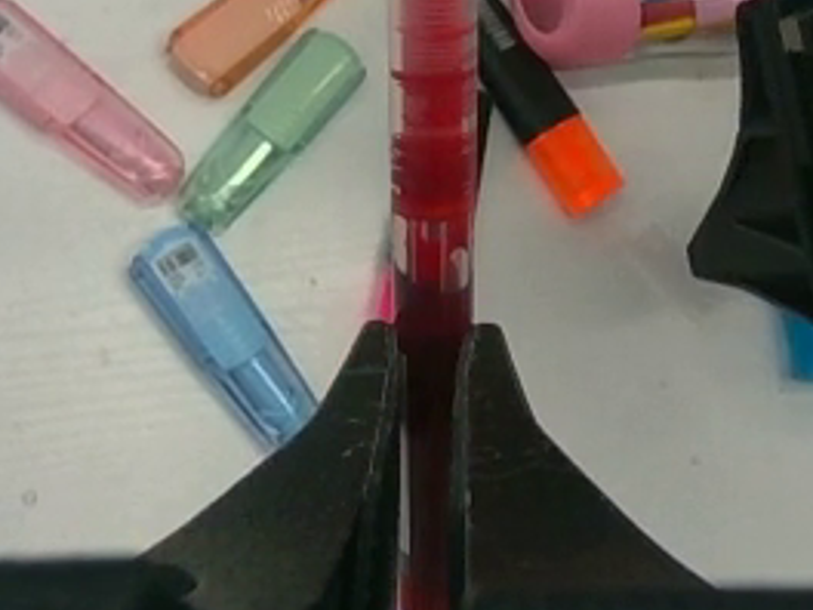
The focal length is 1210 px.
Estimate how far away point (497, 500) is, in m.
0.093
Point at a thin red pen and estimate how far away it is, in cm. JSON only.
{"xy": [429, 7], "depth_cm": 12.3}
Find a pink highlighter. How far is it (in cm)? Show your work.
Position in the image: (4, 50)
Edges: (43, 130), (93, 71)
Span in pixels = √((93 − 43)² + (130 − 71)²) = 77 px
Real span ≈ 2.5 cm
Distance = focal length × real span / span in pixels = 1210 × 2.5 / 77 = 39.3 cm
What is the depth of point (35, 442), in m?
0.359
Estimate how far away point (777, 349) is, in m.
0.473
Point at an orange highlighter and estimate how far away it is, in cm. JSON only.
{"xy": [260, 13], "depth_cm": 41.8}
